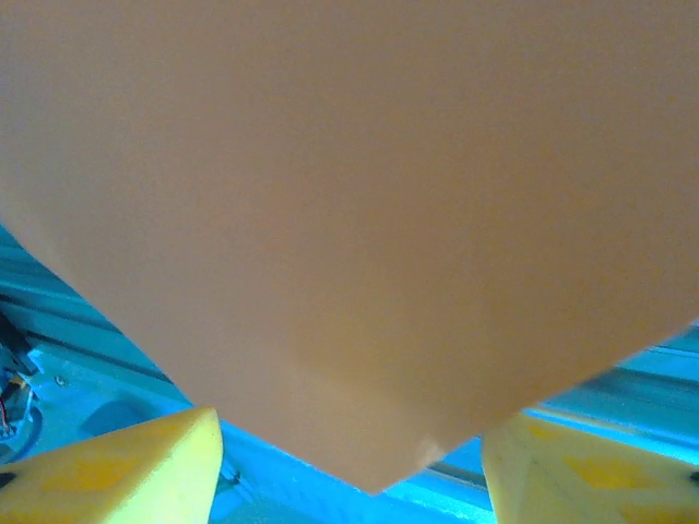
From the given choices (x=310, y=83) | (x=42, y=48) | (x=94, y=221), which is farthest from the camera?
(x=94, y=221)

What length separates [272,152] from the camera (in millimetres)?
95

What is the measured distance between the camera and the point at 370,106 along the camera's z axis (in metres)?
0.079

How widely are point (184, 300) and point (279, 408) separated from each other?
5.0 centimetres

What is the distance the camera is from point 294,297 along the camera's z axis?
4.67 inches

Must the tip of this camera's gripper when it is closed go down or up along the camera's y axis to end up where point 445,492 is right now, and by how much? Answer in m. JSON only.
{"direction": "down", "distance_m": 0.045}

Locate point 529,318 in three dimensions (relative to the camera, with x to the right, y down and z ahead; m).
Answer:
(0.037, 0.011, 0.089)

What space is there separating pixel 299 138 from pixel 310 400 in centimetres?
8.6

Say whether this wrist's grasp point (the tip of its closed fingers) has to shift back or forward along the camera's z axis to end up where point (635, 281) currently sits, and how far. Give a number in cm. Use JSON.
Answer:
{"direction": "back", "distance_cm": 1.8}

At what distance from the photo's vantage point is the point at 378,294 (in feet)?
0.341

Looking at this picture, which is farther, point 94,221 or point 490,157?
point 94,221

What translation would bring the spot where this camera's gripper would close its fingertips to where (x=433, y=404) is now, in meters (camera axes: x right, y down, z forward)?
(0.022, 0.001, 0.022)

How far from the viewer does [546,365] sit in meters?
0.093

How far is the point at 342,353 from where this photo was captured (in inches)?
4.77

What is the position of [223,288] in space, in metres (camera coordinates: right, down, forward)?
(-0.039, 0.007, 0.133)

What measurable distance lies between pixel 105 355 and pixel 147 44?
185 mm

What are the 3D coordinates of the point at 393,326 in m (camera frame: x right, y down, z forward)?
(0.011, 0.015, 0.107)

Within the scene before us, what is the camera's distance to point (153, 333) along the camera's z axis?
17.2cm

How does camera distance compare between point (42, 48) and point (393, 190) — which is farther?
point (42, 48)

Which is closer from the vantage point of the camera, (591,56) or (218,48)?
(591,56)

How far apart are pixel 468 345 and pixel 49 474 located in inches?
3.23

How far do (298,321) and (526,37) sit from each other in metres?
0.088

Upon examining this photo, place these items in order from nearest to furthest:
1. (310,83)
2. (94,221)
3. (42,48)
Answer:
(310,83) → (42,48) → (94,221)

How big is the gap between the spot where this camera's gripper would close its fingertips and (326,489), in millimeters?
126

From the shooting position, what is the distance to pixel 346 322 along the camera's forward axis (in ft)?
0.374

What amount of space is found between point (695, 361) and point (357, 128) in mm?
79

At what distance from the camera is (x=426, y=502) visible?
0.162 metres
